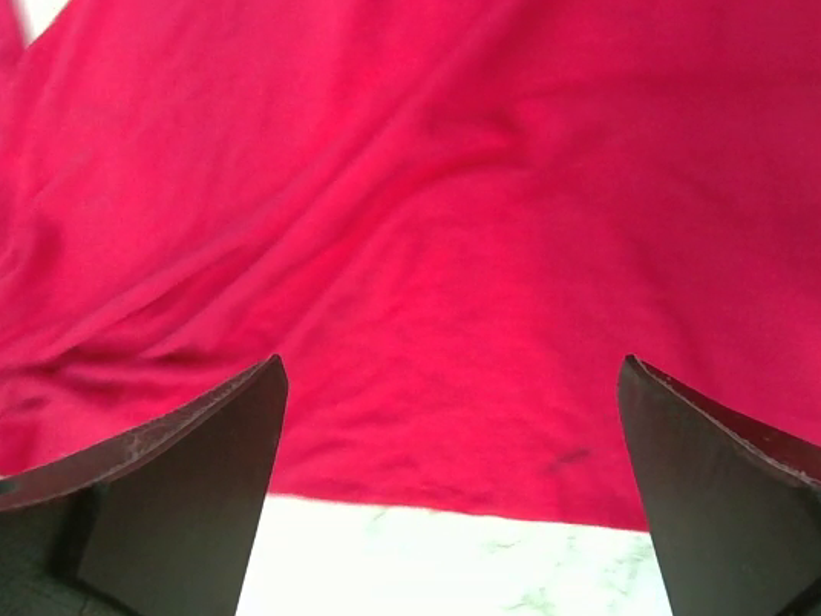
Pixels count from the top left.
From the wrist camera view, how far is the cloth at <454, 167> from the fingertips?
13.5 centimeters
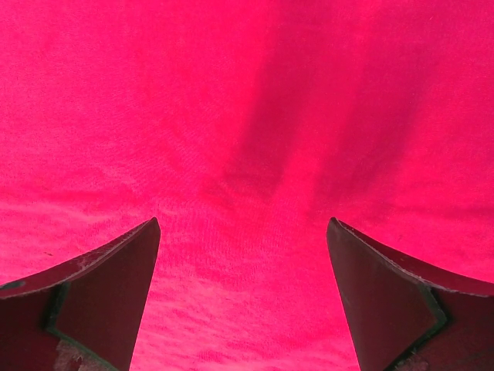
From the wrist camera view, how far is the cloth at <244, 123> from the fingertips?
5.6 centimeters
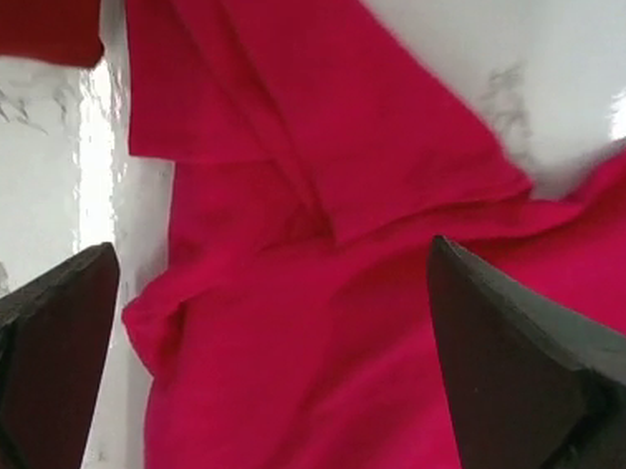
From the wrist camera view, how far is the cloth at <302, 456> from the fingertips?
13.8 centimeters
